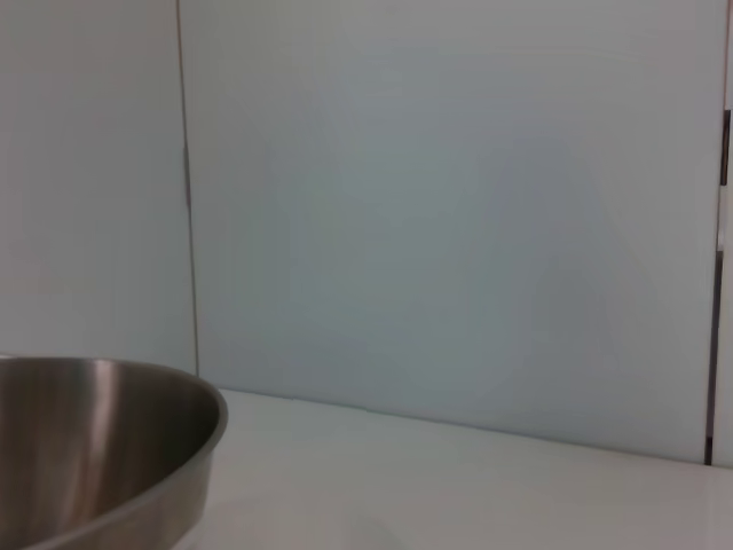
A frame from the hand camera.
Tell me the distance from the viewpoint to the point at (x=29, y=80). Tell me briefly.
Close to 662 millimetres.

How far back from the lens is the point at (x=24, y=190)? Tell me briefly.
I'd say 689 millimetres.

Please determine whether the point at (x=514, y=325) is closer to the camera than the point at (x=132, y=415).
no

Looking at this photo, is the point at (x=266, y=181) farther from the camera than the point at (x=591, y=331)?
yes

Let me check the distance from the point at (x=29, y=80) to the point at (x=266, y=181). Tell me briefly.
Just about 281 millimetres.

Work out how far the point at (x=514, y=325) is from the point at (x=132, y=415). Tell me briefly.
Approximately 262 millimetres.

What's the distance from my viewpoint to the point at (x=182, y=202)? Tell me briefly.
Maybe 604 millimetres.

